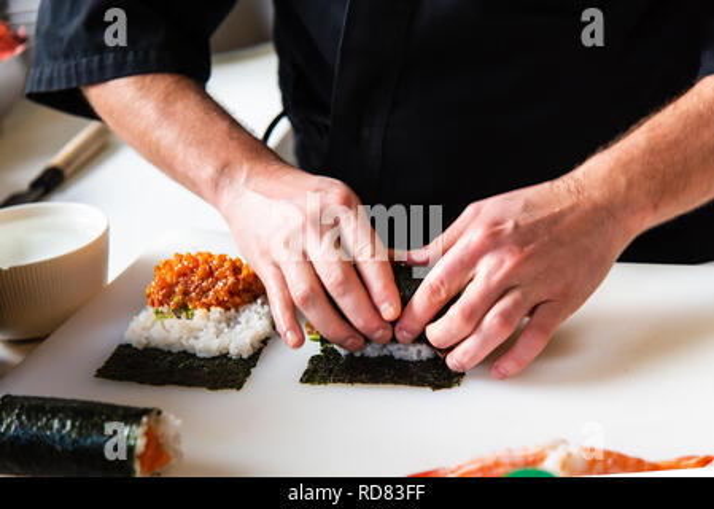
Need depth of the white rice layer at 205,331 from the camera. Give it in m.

0.80 meters

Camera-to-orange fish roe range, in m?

0.82 meters

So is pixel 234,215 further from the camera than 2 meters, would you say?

no

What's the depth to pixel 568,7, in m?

0.87 meters

